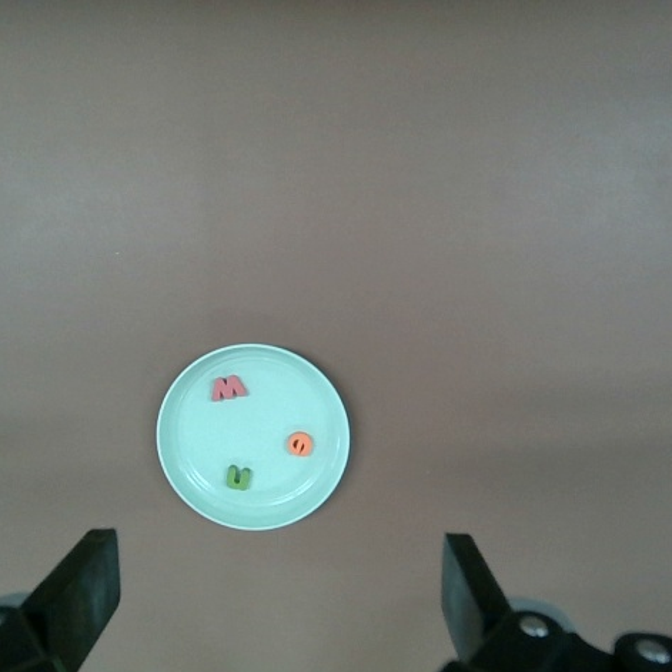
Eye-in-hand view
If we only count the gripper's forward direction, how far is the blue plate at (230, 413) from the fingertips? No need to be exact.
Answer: About 16 inches
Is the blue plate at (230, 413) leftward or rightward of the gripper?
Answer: Left
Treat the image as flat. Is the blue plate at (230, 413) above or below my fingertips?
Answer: Above
